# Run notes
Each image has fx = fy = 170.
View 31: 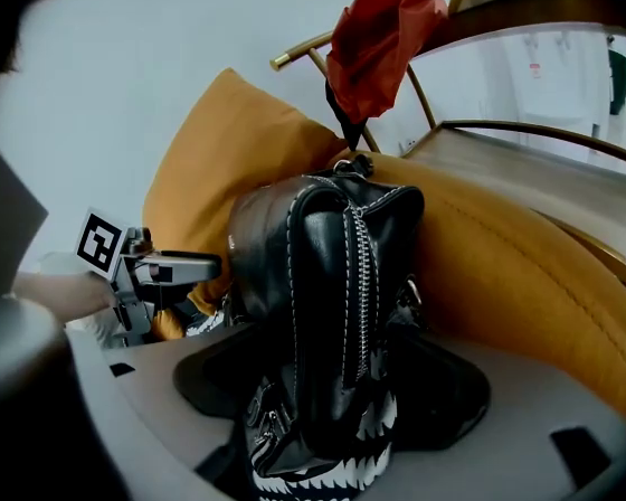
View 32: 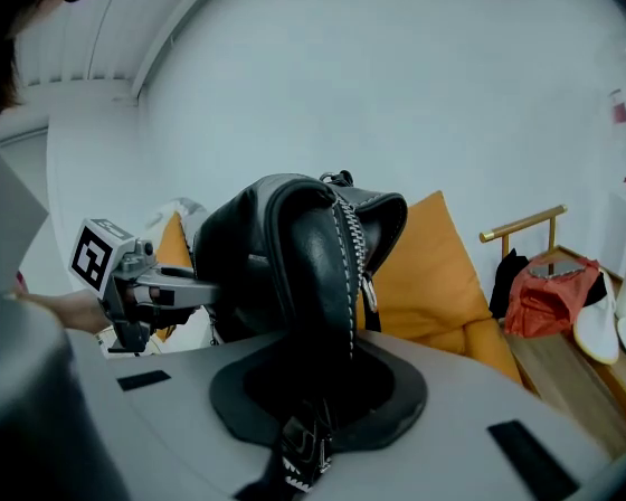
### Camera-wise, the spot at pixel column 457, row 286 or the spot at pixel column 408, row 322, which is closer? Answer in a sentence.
The spot at pixel column 457, row 286 and the spot at pixel column 408, row 322 differ in depth, and the closer of them is the spot at pixel column 457, row 286.

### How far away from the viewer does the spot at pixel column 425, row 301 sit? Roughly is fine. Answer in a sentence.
The distance between the lens and the spot at pixel column 425, row 301 is 373 millimeters.

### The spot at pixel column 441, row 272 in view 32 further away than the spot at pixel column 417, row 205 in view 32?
no

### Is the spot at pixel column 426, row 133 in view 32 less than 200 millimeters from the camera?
no

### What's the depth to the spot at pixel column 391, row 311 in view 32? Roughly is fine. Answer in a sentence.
The depth at the spot at pixel column 391, row 311 in view 32 is 419 millimeters.

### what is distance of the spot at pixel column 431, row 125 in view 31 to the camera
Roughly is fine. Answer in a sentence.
The camera is separated from the spot at pixel column 431, row 125 in view 31 by 352 millimeters.

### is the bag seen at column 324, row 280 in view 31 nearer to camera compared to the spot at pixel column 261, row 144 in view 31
yes

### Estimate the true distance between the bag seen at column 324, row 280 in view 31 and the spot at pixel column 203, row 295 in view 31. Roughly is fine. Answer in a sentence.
Going straight from the bag seen at column 324, row 280 in view 31 to the spot at pixel column 203, row 295 in view 31 covers 407 millimeters.

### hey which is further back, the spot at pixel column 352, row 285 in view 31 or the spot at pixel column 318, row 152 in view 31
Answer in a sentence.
Of the spot at pixel column 352, row 285 in view 31 and the spot at pixel column 318, row 152 in view 31, the camera is farther from the spot at pixel column 318, row 152 in view 31.

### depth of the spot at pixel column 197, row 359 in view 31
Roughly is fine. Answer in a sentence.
Along the camera's viewing axis, the spot at pixel column 197, row 359 in view 31 is 45 millimeters out.

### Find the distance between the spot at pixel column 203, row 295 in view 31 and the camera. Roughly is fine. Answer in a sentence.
Measured from the camera, the spot at pixel column 203, row 295 in view 31 is 362 millimeters away.

